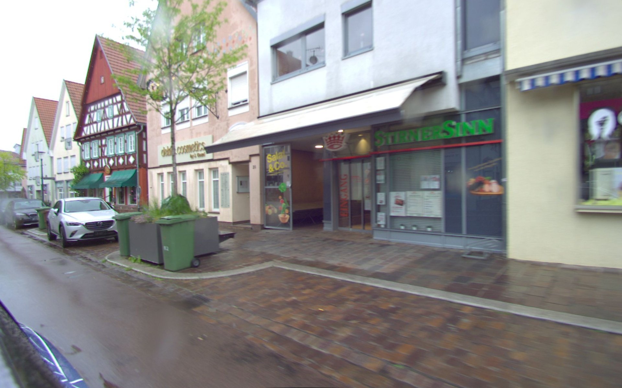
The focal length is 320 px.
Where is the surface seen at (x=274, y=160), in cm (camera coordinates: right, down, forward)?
(-113, -112, 1153)

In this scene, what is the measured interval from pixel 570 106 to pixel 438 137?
2.33m

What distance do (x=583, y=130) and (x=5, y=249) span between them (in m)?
15.2

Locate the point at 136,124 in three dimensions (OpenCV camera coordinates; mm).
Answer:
(-10707, -4217, 20367)

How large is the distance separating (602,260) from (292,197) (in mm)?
9744

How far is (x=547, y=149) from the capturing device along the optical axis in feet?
18.9

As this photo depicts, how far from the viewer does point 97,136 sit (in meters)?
24.2

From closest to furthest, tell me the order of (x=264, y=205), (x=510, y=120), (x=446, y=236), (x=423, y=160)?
(x=510, y=120) → (x=446, y=236) → (x=423, y=160) → (x=264, y=205)

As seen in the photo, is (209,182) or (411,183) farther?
(209,182)

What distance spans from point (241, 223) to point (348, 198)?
5.17 metres

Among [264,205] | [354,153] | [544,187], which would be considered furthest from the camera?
[264,205]

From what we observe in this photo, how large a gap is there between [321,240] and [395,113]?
4.51m

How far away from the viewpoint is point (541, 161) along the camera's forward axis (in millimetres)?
5820

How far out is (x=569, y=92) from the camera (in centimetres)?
555

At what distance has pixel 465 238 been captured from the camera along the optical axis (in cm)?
702

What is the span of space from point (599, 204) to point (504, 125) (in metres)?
2.05

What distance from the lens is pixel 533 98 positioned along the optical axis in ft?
19.3

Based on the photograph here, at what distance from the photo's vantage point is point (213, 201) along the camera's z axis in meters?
14.0

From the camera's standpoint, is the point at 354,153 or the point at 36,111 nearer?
the point at 354,153

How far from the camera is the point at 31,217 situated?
1733 cm

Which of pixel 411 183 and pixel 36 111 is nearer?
pixel 411 183

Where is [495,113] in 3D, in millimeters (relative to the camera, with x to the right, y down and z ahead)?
(3853, -1566, 6593)

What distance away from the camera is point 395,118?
17.6ft
